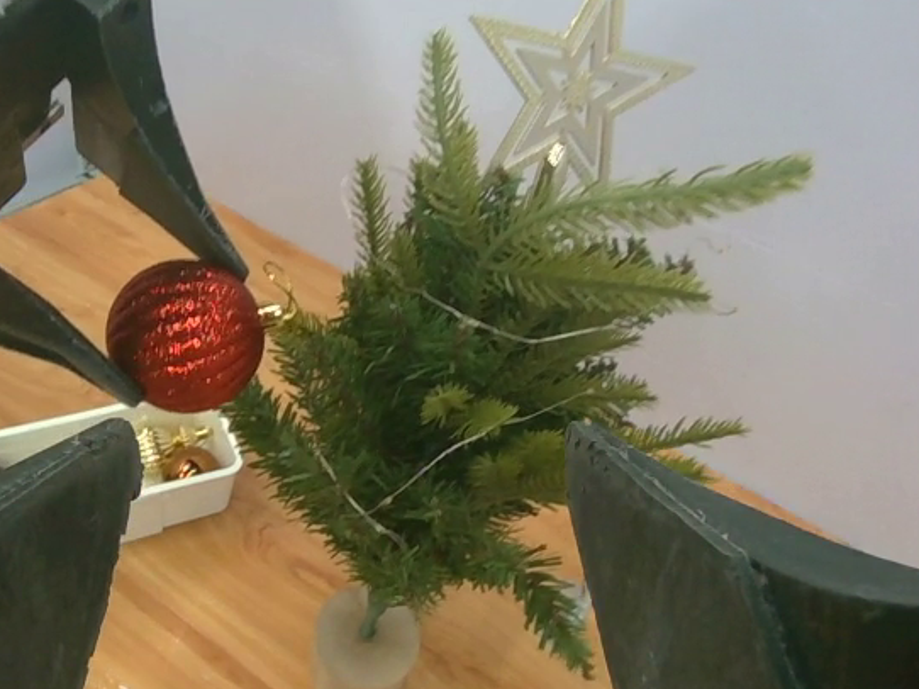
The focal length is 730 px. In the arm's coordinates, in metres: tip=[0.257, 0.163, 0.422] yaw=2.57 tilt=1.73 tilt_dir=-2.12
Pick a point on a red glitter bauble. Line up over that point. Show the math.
Red glitter bauble: pixel (185, 328)
Where the gripper would land: below the picture
Gap right in the picture ≈ -0.055 m
Gap up in the picture ≈ 0.092 m
Picture right, in the arm's axes = (cos(yaw), sin(yaw)) = (cos(2.57), sin(2.57)) = (-0.841, 0.541)
Picture up, in the arm's axes = (-sin(yaw), cos(yaw)) = (-0.541, -0.841)
Move = gap right × picture right + gap up × picture up = -0.055 × (-0.841, 0.541) + 0.092 × (-0.541, -0.841) = (-0.004, -0.107) m
Goal = tip + move = (0.257, 0.163) + (-0.004, -0.107) = (0.253, 0.056) m
Distance to move = √((-0.004)² + (-0.107)²) = 0.107 m
Already lined up (within 0.02 m)? 0.107 ≥ 0.02, so no
